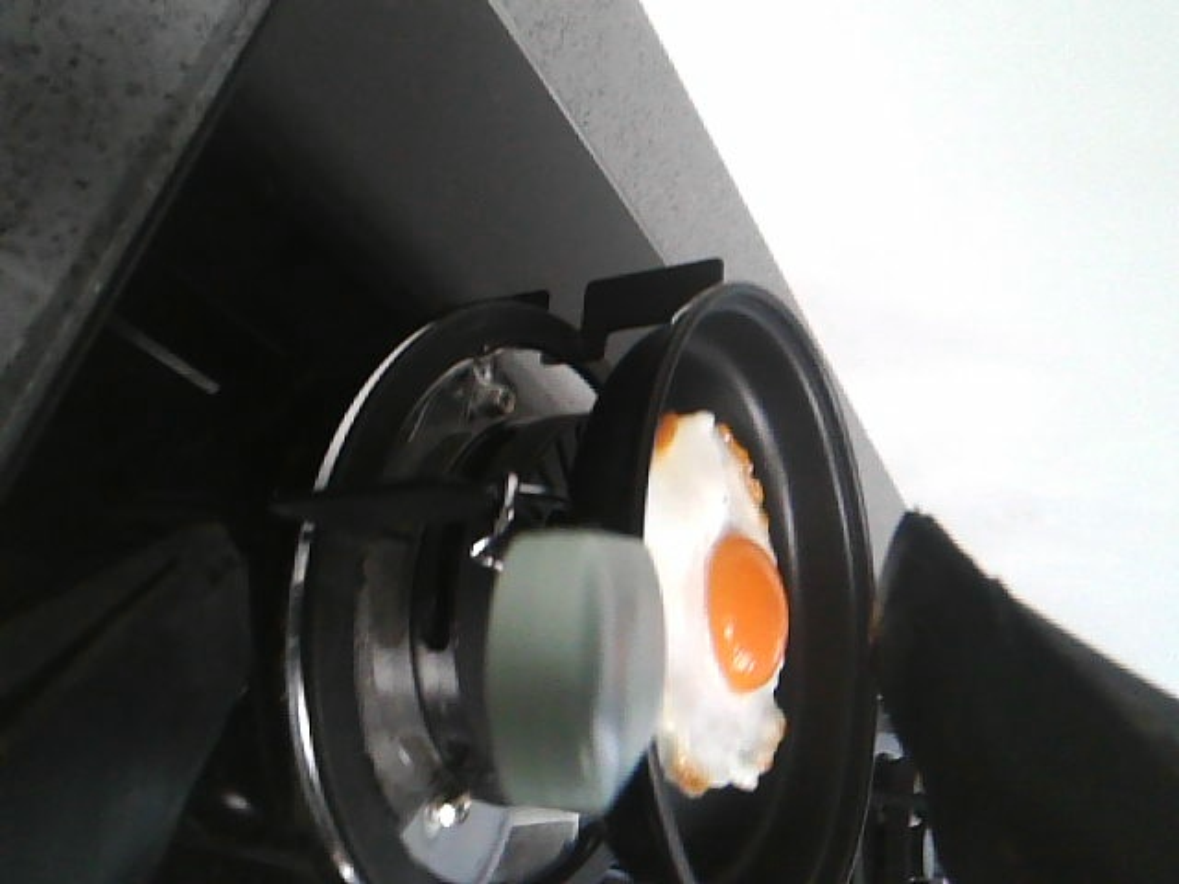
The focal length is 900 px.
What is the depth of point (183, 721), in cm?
8.7
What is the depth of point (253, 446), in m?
0.21
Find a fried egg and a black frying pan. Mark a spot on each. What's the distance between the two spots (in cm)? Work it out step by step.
Fried egg: at (723, 593), depth ≈ 23.7 cm
Black frying pan: at (829, 555), depth ≈ 31.0 cm
Offset across the image ≈ 4.7 cm
Depth offset = 31.0 - 23.7 = 7.3 cm
Total distance = sqrt(offset across the image^2 + depth offset^2) = sqrt(4.7^2 + 7.3^2) = 8.7 cm
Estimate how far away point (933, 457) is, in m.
0.70
